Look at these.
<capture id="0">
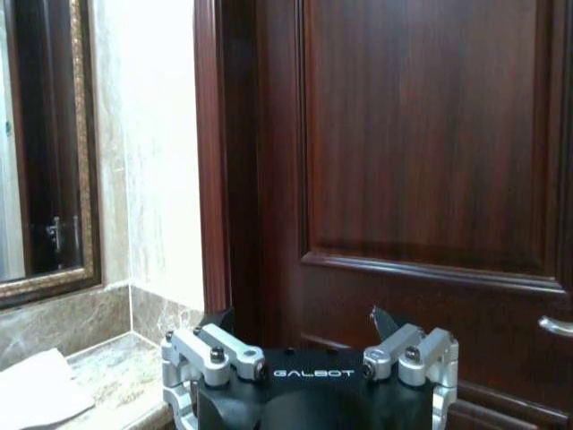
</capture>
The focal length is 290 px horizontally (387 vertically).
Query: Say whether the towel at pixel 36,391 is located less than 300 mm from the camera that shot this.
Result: no
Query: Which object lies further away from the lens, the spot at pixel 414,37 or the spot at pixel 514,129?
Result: the spot at pixel 414,37
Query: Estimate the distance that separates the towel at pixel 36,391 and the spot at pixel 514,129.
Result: 971 mm
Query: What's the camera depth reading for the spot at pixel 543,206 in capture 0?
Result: 407 mm
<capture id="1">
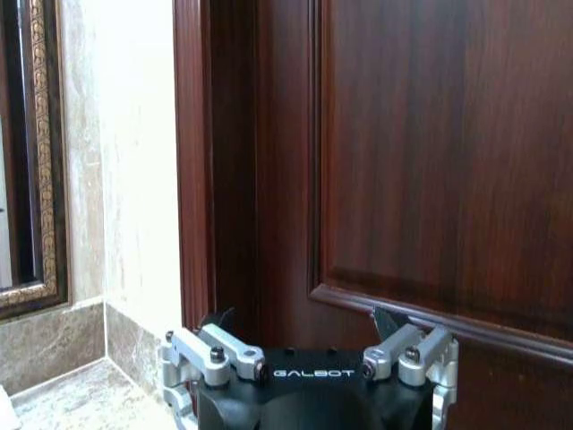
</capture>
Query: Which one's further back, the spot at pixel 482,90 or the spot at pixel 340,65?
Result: the spot at pixel 340,65
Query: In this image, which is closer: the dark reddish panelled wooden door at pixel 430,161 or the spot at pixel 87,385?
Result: the dark reddish panelled wooden door at pixel 430,161
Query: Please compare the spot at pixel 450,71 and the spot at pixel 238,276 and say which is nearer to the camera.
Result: the spot at pixel 450,71
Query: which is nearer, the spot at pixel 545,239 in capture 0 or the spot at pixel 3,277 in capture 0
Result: the spot at pixel 545,239 in capture 0
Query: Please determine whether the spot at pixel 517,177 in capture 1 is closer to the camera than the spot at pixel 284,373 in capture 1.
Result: no
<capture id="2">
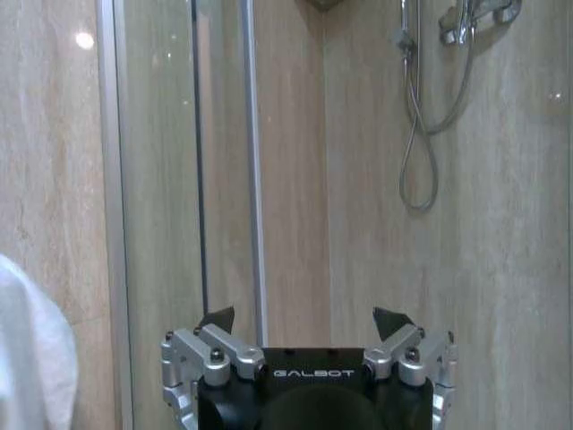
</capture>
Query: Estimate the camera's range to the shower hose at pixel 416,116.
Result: 1026 mm
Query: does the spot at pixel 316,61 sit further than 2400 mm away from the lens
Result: no
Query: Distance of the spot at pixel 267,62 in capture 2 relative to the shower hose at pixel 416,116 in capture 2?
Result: 554 mm
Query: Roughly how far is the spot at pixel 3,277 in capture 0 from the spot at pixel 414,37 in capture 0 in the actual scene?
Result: 994 mm
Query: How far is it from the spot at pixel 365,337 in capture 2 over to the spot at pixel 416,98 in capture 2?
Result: 712 mm
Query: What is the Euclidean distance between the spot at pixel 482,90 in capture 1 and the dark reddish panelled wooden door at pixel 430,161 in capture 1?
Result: 79 mm
